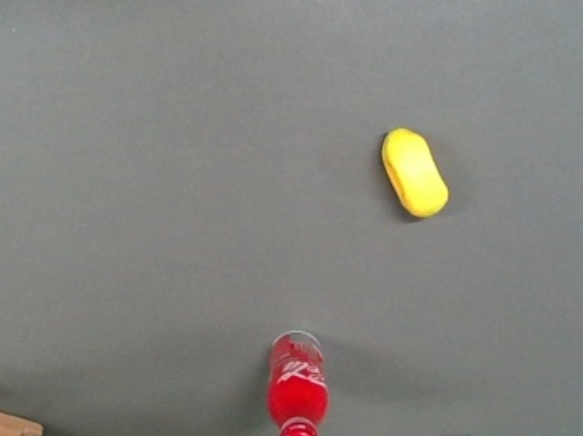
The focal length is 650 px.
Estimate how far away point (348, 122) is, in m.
0.621
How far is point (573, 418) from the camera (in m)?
0.680
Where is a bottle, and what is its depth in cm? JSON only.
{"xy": [298, 396], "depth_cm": 53.8}
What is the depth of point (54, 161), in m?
0.622
